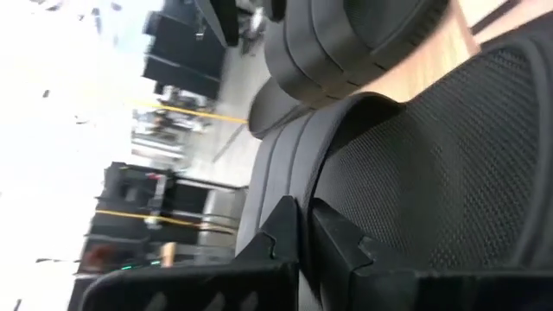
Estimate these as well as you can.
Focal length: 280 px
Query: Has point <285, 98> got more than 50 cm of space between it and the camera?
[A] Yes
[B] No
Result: B
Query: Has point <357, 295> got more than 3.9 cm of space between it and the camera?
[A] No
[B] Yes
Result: B
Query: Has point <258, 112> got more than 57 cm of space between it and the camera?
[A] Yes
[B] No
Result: B
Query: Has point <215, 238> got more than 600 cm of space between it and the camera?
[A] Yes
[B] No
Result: B
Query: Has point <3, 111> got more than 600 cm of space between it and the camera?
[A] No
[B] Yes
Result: A
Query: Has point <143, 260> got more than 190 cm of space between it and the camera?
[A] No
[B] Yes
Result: B
